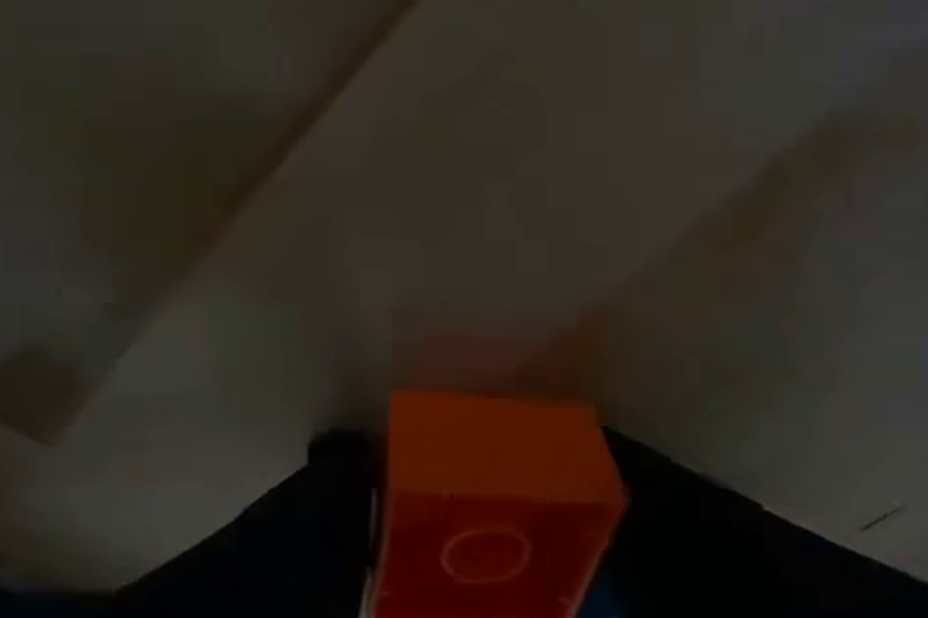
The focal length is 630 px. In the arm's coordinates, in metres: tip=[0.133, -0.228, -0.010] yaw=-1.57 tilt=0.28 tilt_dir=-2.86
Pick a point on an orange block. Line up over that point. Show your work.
Orange block: pixel (506, 493)
Spot straight below the gripper: (484, 455)
Error right in the image ≈ -0.002 m
Error up in the image ≈ 0.017 m, after correcting for the viewing angle (in raw pixels, the point is below the landing spot)
Image right, in the arm's axes = (cos(yaw), sin(yaw)) = (cos(-1.57), sin(-1.57)) = (0.001, -1.000)
Image up, in the arm's axes = (-sin(yaw), cos(yaw)) = (1.000, 0.001)
Move = error right × image right + error up × image up = -0.002 × (0.001, -1.000) + 0.017 × (1.000, 0.001) = (0.017, 0.002) m
Target = tip + move = (0.133, -0.228) + (0.017, 0.002) = (0.150, -0.226) m
Length of the move = √(0.017² + 0.002²) = 0.017 m
Lined up already (within 0.02 m)? 0.017 < 0.02, so yes
